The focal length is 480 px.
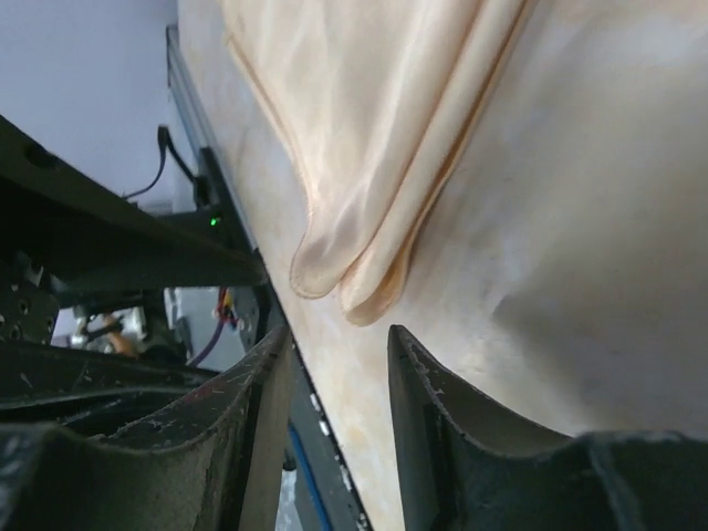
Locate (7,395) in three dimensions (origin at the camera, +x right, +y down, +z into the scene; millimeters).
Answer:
(-85, 32, 115)

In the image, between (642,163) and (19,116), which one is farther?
(19,116)

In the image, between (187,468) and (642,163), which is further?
(642,163)

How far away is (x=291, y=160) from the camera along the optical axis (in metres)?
0.264

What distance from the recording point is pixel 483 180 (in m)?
0.134

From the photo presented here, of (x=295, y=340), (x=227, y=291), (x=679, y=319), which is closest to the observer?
(x=679, y=319)

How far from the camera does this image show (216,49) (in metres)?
0.383

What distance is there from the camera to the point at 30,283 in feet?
0.549

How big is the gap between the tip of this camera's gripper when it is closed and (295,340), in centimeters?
17.1

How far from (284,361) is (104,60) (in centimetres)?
58.3

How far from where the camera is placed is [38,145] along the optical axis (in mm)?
140

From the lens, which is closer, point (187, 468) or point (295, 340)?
point (187, 468)

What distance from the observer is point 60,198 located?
13.9cm

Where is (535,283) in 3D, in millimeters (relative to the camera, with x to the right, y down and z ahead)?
(47, 5, 123)

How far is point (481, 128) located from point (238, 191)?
29.0 centimetres

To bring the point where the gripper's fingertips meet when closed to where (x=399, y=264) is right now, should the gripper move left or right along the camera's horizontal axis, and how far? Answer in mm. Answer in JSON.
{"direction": "right", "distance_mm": 21}

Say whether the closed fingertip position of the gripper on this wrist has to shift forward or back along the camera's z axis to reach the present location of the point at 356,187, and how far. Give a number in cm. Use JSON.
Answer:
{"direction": "forward", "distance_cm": 3.8}

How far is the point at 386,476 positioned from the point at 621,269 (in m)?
0.163

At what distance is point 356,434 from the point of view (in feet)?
0.819

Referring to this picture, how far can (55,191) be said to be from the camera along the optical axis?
139 millimetres

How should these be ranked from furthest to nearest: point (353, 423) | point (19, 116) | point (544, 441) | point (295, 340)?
1. point (19, 116)
2. point (295, 340)
3. point (353, 423)
4. point (544, 441)

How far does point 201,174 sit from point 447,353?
0.372m

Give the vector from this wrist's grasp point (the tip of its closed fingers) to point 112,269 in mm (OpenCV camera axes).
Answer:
(-83, -20, 23)

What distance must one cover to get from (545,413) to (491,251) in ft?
0.151

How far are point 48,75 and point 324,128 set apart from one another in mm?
496

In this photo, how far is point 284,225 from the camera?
0.299 metres

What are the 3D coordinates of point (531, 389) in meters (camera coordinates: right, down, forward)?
(0.049, 0.034, 0.130)
